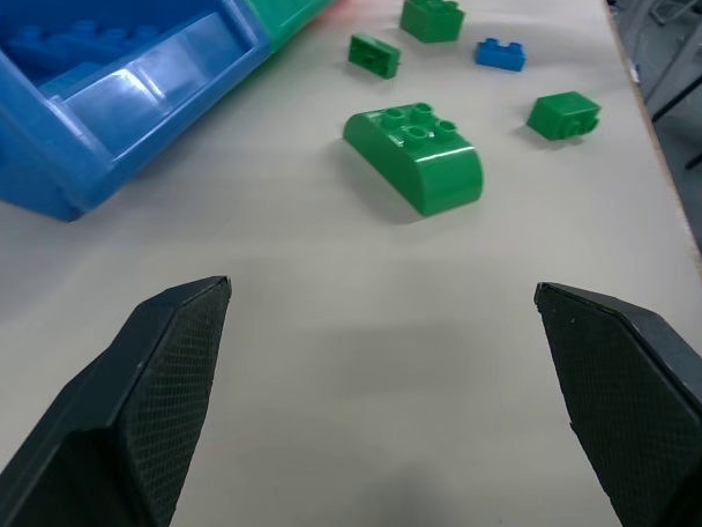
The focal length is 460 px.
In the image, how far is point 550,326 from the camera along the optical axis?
96 millimetres

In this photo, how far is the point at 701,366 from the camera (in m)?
0.064

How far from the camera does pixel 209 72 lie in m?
0.174

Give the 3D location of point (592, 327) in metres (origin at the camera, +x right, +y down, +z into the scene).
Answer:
(0.043, 0.011, 0.079)

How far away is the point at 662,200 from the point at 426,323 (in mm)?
152

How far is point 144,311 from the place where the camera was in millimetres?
74

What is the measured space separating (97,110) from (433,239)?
0.393 feet

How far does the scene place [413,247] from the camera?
171 mm

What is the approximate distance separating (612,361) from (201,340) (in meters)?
0.071

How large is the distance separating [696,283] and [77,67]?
0.914ft

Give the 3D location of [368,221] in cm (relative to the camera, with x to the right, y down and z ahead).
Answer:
(0.7, -1.6, 17.8)

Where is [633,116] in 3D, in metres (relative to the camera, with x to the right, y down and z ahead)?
(0.171, -0.090, 0.273)

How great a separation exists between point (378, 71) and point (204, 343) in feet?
0.757

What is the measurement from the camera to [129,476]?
0.192ft

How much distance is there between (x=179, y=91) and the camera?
16.0 centimetres

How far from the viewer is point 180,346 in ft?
0.239

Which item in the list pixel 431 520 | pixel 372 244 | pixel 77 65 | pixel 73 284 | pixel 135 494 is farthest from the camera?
pixel 77 65

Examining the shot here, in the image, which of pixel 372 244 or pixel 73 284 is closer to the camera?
pixel 73 284

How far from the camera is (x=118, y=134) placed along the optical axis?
13.6 centimetres

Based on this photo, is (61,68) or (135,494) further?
(61,68)

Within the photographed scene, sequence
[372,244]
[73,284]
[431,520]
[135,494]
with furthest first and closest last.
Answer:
[372,244] > [73,284] > [431,520] > [135,494]

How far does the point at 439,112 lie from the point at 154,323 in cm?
21.3

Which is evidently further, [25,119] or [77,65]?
[77,65]
